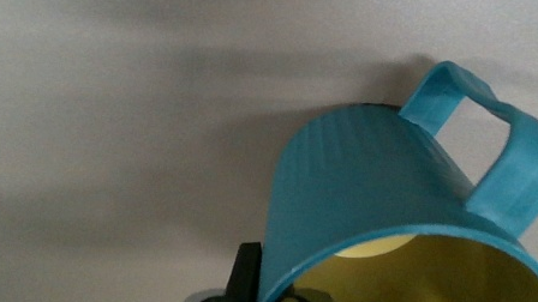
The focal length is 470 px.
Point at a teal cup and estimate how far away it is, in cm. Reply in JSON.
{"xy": [378, 221], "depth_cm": 10.1}
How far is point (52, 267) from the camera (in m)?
0.224
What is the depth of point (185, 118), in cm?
19.8
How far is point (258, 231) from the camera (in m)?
0.214
